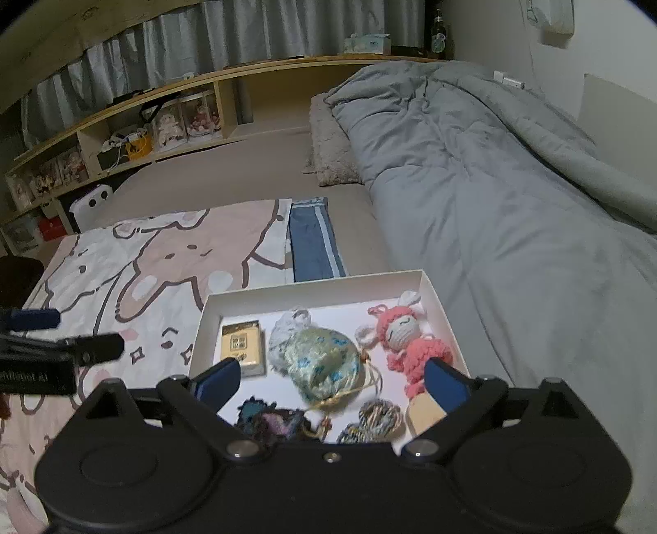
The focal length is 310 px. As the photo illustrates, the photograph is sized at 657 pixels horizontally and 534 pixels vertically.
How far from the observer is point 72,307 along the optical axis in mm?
474

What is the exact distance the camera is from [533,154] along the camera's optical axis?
52.5cm

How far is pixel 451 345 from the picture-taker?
0.351 m

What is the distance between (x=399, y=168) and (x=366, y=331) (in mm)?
385

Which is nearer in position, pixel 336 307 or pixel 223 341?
pixel 223 341

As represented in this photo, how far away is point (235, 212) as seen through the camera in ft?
2.196

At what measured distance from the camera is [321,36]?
3.428 feet

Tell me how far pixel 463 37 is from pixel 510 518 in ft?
5.079

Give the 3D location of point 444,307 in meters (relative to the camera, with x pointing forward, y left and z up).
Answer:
(0.404, -0.151, -0.030)

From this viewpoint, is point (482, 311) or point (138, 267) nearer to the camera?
point (482, 311)

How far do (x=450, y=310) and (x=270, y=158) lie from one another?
32.07 inches

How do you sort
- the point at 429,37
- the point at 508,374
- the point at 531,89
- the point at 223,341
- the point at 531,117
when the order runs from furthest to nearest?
the point at 429,37, the point at 531,89, the point at 531,117, the point at 223,341, the point at 508,374

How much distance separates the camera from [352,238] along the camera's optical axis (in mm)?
622

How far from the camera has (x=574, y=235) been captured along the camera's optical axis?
0.330 metres

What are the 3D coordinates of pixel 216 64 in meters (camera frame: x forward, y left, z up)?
(1.070, 0.555, 1.028)

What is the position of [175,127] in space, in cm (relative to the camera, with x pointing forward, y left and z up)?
(107.3, 69.9, 68.7)

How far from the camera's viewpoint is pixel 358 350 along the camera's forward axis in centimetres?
39.7

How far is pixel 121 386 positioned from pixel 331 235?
55.0 cm

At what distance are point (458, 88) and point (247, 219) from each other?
26.20 inches

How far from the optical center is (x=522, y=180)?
0.457 m

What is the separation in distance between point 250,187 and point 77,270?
21.03 inches

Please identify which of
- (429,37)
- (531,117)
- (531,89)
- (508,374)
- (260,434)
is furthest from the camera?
(429,37)

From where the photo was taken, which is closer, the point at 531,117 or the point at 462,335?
the point at 462,335
